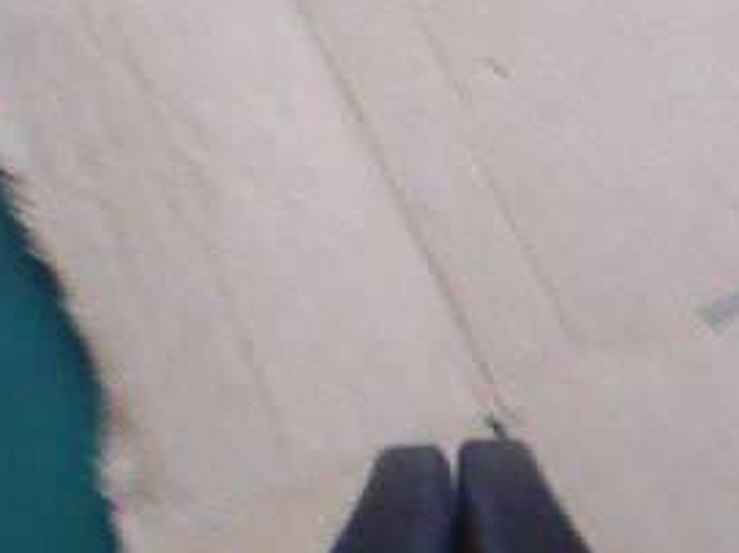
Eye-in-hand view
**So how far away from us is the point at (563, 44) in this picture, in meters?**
0.380

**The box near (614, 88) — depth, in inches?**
14.6

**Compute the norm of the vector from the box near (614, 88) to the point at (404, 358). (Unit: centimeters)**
9.7

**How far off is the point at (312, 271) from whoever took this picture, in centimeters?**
36.8

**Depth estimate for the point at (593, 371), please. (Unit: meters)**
0.343

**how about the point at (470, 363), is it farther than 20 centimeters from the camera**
yes

